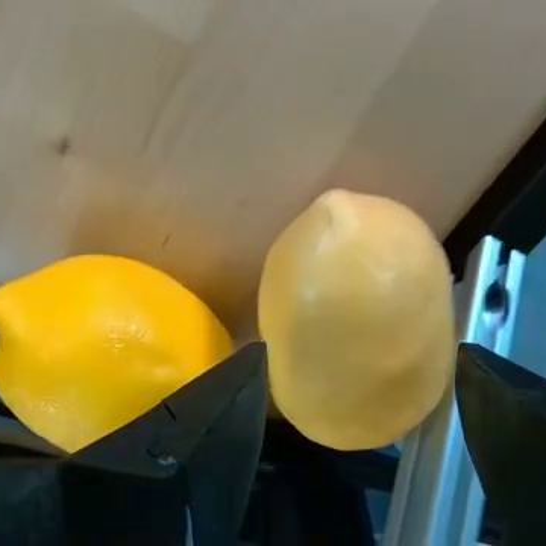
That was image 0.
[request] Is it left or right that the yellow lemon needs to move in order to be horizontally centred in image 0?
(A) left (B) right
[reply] (B)
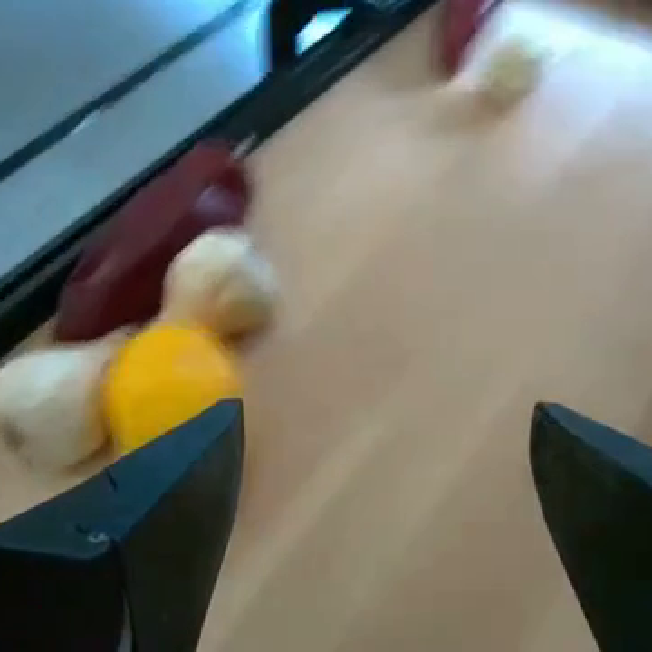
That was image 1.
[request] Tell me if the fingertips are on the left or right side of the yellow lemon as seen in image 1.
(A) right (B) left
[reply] (A)
